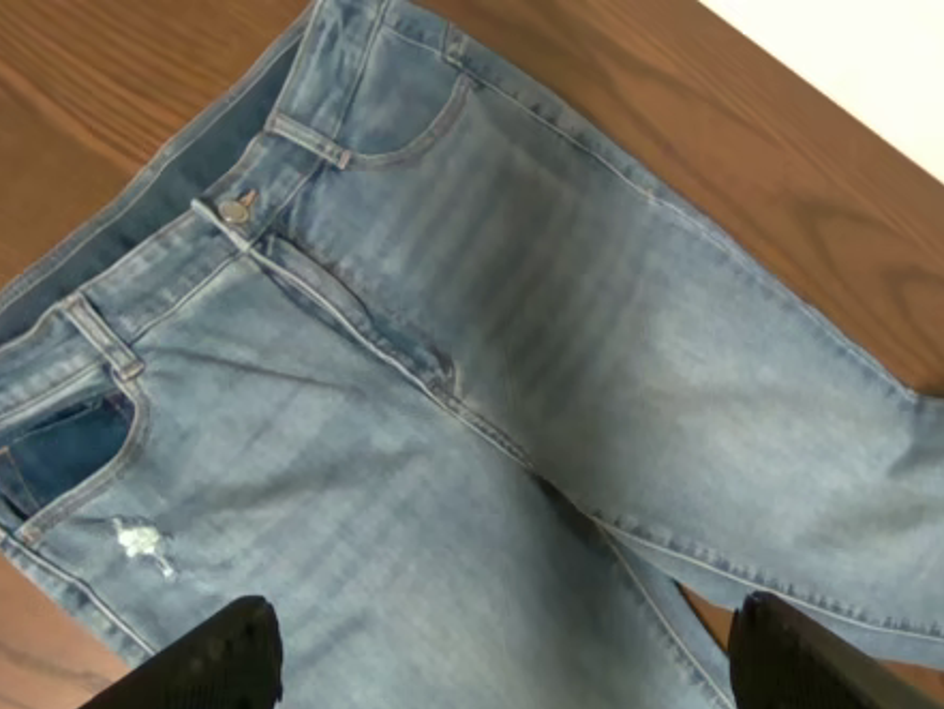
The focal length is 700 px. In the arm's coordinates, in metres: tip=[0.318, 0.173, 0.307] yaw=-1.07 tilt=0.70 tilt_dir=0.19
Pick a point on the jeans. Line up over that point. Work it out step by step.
Jeans: pixel (401, 384)
Going straight down, the gripper lands at: (363, 554)
Offset right in the image ≈ 0.018 m
Offset up in the image ≈ 0.099 m
Image right, in the arm's axes = (cos(yaw), sin(yaw)) = (cos(-1.07), sin(-1.07)) = (0.480, -0.877)
Image up, in the arm's axes = (-sin(yaw), cos(yaw)) = (0.877, 0.480)
Move = offset right × image right + offset up × image up = 0.018 × (0.480, -0.877) + 0.099 × (0.877, 0.480) = (0.095, 0.032) m
Target = tip + move = (0.318, 0.173) + (0.095, 0.032) = (0.413, 0.205) m
Distance to move = √(0.095² + 0.032²) = 0.100 m
Lined up already (within 0.02 m)? 0.100 ≥ 0.02, so no
